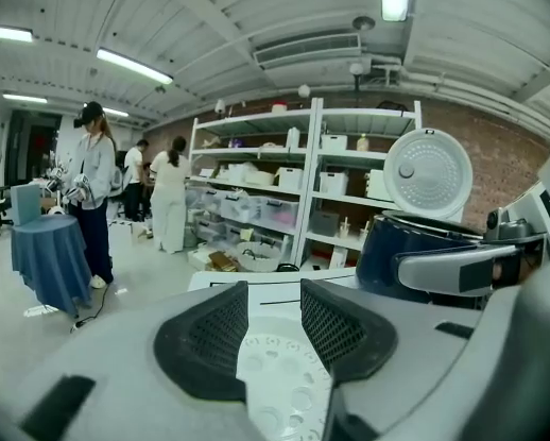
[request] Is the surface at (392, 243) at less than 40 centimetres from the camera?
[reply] Yes.
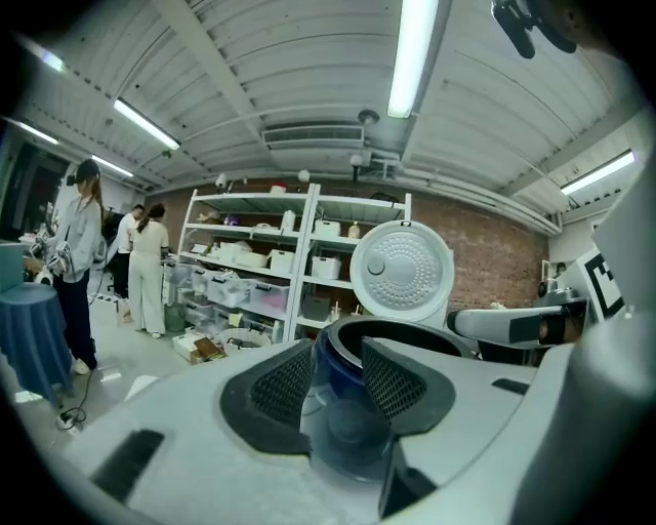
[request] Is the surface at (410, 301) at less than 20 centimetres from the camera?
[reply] No.
